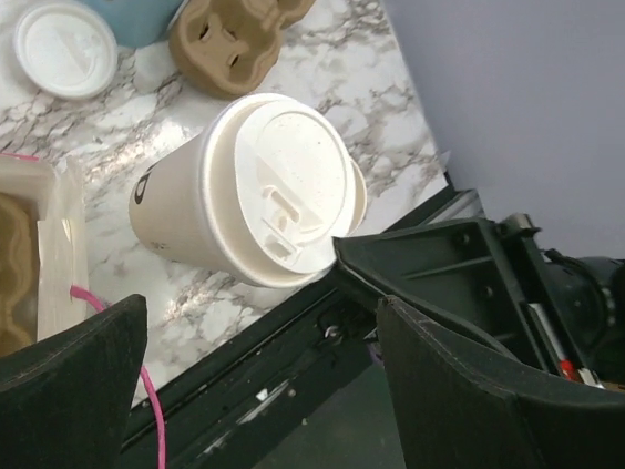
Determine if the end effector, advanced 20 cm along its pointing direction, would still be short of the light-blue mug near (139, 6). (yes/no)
Yes
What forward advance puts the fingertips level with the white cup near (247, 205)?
Roughly 4.0 cm
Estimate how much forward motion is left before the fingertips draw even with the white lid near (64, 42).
Roughly 35.1 cm
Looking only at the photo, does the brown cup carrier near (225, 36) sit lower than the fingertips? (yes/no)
No
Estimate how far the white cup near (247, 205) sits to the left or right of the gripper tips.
Left 0.7 cm
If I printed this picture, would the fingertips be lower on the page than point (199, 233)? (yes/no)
Yes
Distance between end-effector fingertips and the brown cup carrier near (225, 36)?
Roughly 43.6 cm
